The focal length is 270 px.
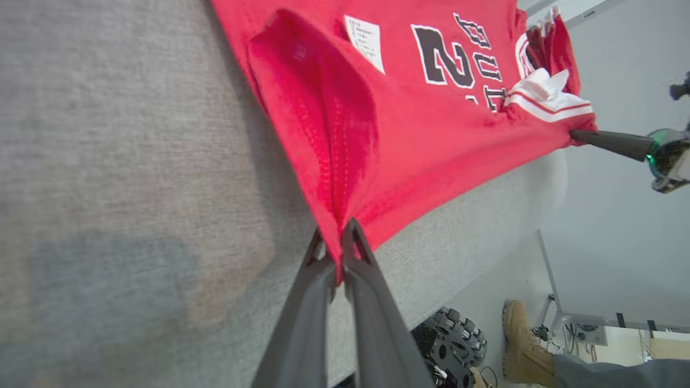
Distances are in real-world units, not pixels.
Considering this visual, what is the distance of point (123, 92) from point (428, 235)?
167mm

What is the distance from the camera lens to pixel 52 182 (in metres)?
0.07

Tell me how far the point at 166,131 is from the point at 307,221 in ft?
0.20

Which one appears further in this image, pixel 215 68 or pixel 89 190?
pixel 215 68

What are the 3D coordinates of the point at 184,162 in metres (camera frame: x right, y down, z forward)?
(-0.053, -0.008, 0.087)

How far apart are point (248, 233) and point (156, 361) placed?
0.157ft

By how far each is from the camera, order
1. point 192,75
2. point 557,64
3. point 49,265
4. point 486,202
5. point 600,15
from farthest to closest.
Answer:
1. point 600,15
2. point 557,64
3. point 486,202
4. point 192,75
5. point 49,265

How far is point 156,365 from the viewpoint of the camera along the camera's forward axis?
79mm

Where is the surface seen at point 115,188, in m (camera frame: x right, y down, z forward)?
(-0.067, 0.000, 0.075)

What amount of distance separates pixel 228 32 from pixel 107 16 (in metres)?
0.04

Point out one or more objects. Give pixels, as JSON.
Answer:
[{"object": "red hem", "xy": [337, 178]}]

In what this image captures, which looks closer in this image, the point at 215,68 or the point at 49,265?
the point at 49,265

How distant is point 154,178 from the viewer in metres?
0.08

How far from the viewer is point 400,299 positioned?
0.500ft

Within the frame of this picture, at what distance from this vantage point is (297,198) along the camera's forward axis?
0.371 feet

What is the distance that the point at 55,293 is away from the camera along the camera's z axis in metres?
0.07

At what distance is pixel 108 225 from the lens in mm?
74

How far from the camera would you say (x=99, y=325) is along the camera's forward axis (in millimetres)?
71
